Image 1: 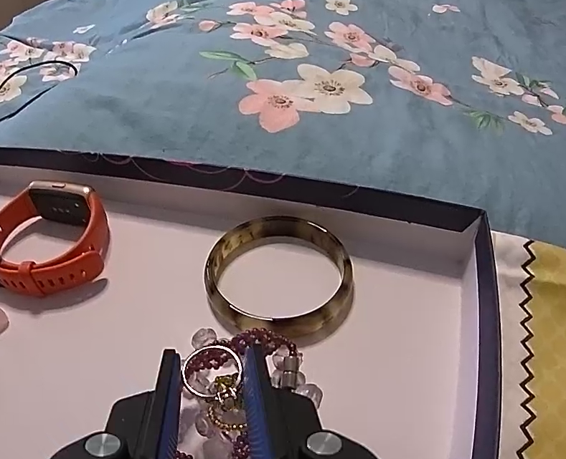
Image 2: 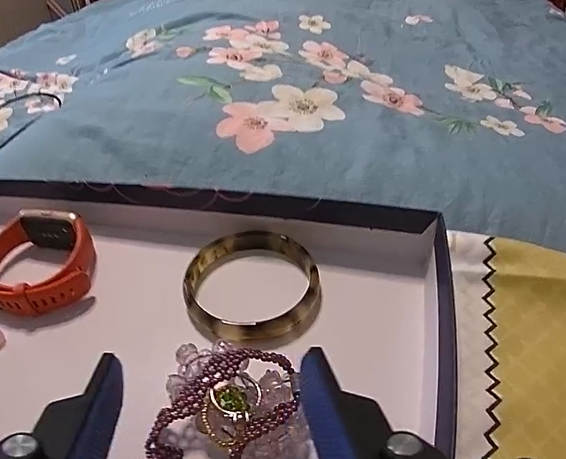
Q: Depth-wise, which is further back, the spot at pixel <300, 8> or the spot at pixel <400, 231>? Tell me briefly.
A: It would be the spot at pixel <300, 8>.
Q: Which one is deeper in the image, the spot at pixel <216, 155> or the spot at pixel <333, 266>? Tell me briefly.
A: It would be the spot at pixel <216, 155>.
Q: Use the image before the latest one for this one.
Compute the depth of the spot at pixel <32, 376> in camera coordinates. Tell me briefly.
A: 5.9 inches from the camera.
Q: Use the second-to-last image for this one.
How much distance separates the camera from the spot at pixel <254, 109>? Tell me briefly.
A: Estimated at 16.2 inches.
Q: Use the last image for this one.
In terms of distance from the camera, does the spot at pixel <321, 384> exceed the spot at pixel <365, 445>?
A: Yes.
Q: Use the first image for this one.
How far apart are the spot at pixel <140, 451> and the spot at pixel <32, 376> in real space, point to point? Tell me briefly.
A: About 4.2 inches apart.
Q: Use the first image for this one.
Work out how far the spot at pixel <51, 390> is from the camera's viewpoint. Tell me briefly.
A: 5.8 inches or so.
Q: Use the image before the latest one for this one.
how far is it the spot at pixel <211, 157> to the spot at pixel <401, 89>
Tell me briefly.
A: roughly 9.5 inches
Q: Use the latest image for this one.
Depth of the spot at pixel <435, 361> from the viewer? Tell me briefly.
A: Depth: 6.2 inches.
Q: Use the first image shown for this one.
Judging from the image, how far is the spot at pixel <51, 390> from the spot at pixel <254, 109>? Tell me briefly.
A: Roughly 12.9 inches.
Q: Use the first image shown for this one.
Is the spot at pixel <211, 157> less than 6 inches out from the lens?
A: No.
